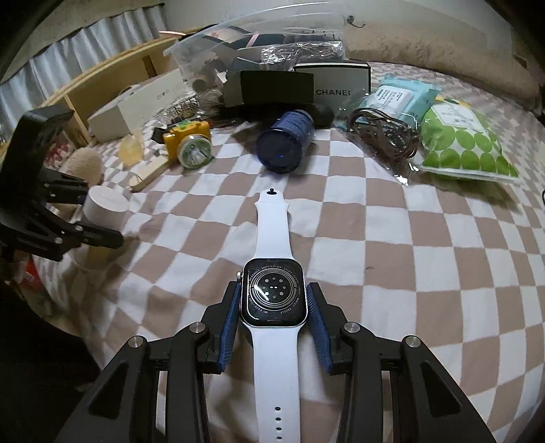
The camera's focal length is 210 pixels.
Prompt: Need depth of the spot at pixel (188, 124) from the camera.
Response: Estimated at 24.1 centimetres.

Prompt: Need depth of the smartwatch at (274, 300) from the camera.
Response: Estimated at 11.2 centimetres.

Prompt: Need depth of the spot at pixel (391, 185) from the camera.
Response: Estimated at 18.0 centimetres.

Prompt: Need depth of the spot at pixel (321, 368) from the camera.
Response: Estimated at 10.4 centimetres.

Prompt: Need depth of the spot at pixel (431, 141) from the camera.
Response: Estimated at 16.4 centimetres.

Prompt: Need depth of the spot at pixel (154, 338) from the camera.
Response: Estimated at 12.6 centimetres.

